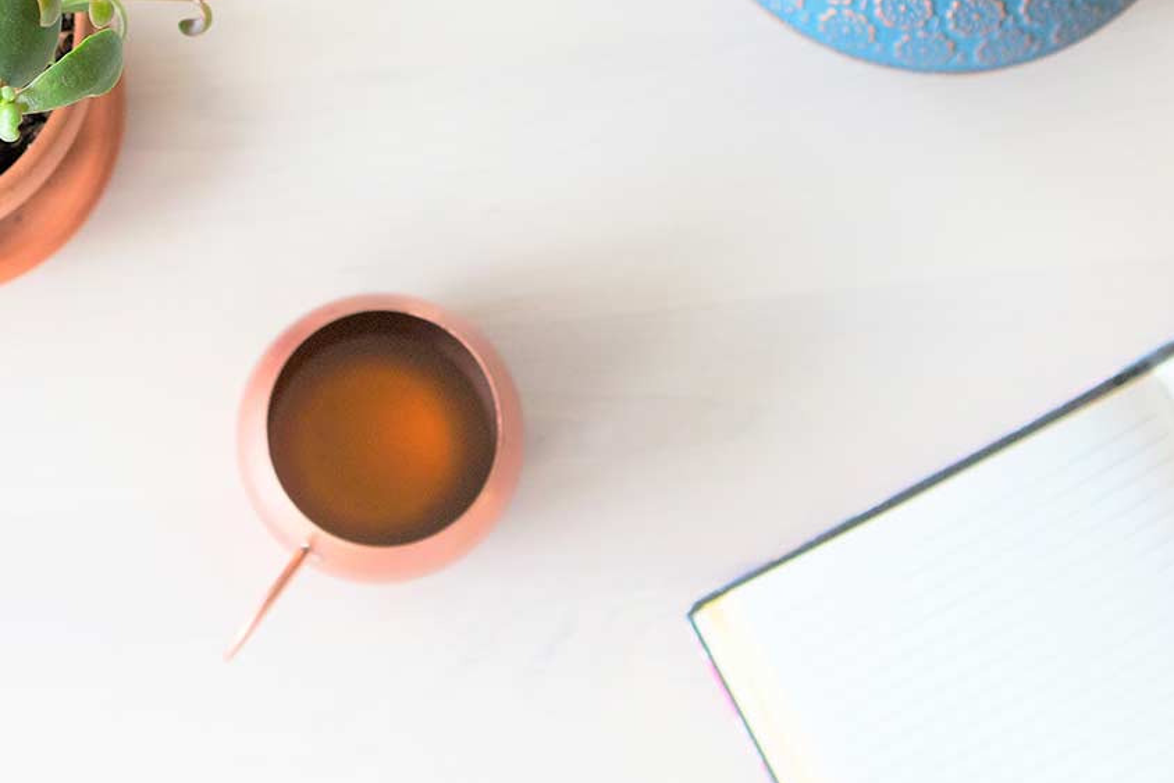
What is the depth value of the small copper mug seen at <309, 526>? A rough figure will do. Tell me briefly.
61 centimeters from the camera.
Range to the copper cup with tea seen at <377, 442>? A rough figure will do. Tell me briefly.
It's about 65 centimeters away.
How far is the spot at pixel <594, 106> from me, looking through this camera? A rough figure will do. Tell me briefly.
I'd estimate 69 centimeters.
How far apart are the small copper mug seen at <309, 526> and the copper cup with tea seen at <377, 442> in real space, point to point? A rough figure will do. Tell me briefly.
Looks like 4 centimeters.
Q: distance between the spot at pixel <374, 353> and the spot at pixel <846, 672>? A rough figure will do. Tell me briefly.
Around 15 centimeters.
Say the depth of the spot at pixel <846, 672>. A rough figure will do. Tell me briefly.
I'd estimate 65 centimeters.
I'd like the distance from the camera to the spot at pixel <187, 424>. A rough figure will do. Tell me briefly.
Close to 66 centimeters.
